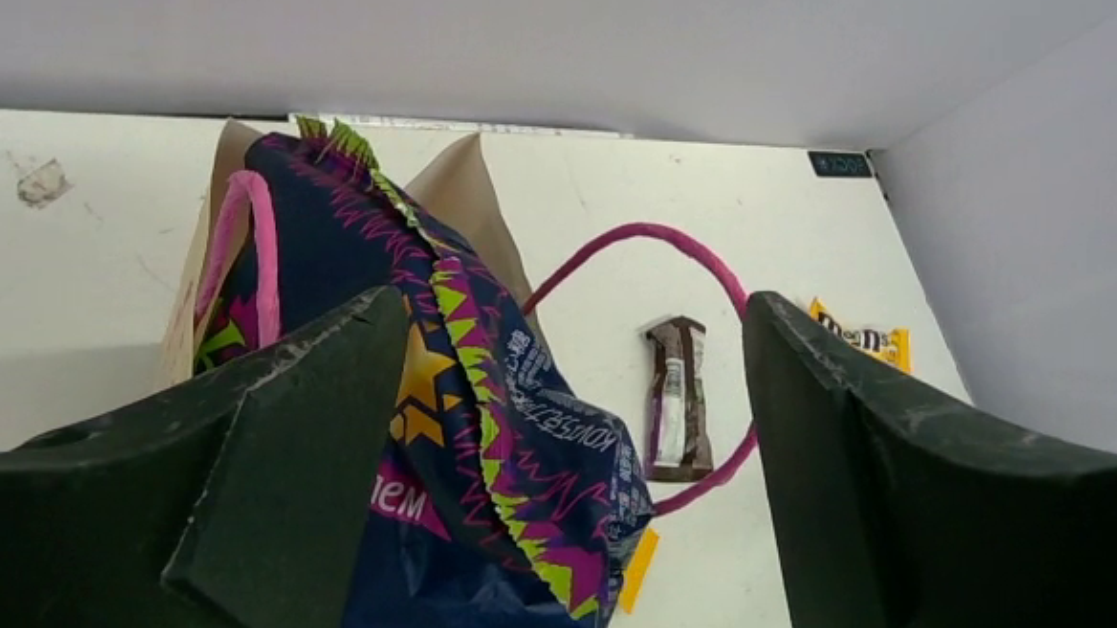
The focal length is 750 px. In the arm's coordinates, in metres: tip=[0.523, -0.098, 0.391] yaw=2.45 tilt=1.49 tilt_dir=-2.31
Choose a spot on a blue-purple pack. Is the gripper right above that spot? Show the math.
Blue-purple pack: pixel (481, 483)
Going straight down, the gripper lands at: (507, 355)
Error right in the image: about -0.005 m
Error up in the image: about -0.029 m
Image right, in the arm's axes = (cos(yaw), sin(yaw)) = (cos(2.45), sin(2.45)) = (-0.770, 0.638)
Image up, in the arm's axes = (-sin(yaw), cos(yaw)) = (-0.638, -0.770)
Move = error right * image right + error up * image up = -0.005 * (-0.770, 0.638) + (-0.029) * (-0.638, -0.770) = (0.022, 0.019) m
Goal = tip + move = (0.523, -0.098) + (0.022, 0.019) = (0.545, -0.079) m
Length of the move = sqrt(0.022^2 + 0.019^2) = 0.029 m
Lined up (within 0.02 m)? 0.029 >= 0.02, so no
